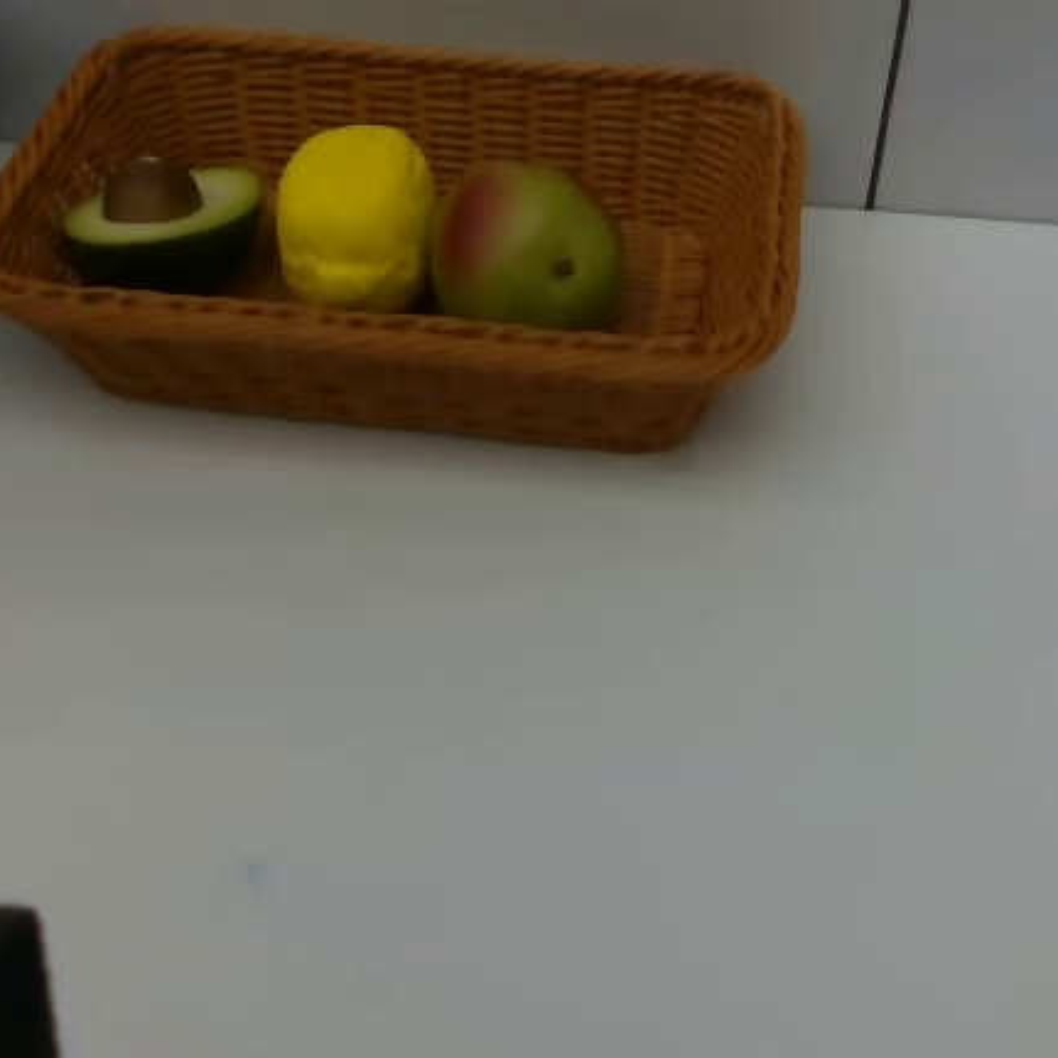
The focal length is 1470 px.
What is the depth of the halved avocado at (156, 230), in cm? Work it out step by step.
Real size ≈ 6.8 cm
Edge pixels: (65, 230), (256, 230)
Apparent size = 256 - 65 = 191 px
Depth = focal length * real size / apparent size = 1470 * 6.8 / 191 = 52.3 cm
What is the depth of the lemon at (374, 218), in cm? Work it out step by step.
Real size ≈ 5.3 cm
Edge pixels: (278, 218), (430, 218)
Apparent size = 430 - 278 = 152 px
Depth = focal length * real size / apparent size = 1470 * 5.3 / 152 = 51.3 cm
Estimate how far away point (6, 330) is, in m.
0.580
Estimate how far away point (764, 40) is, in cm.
60.4
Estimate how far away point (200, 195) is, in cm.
55.5
